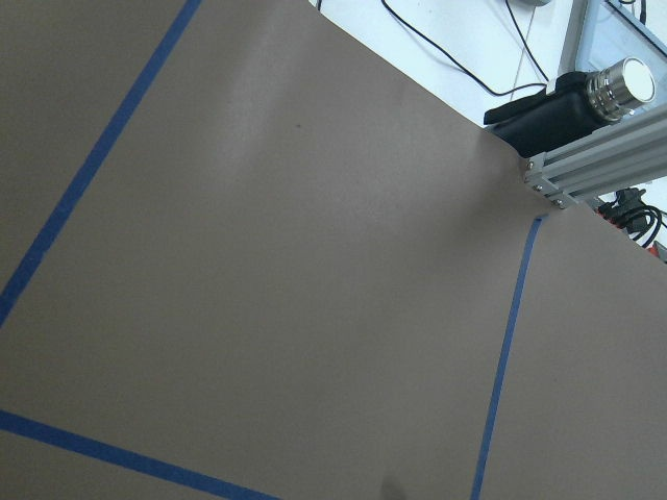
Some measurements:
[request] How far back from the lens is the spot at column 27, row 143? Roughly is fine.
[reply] 32 cm
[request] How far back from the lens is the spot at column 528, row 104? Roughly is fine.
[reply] 52 cm
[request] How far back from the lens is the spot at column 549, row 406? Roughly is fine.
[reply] 49 cm
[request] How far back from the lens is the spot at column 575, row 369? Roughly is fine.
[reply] 51 cm
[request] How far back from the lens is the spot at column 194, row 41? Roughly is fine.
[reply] 39 cm
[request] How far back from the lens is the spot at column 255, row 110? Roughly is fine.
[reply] 40 cm
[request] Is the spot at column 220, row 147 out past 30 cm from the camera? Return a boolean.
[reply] true
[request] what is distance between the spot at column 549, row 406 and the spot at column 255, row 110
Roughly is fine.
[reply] 40 cm
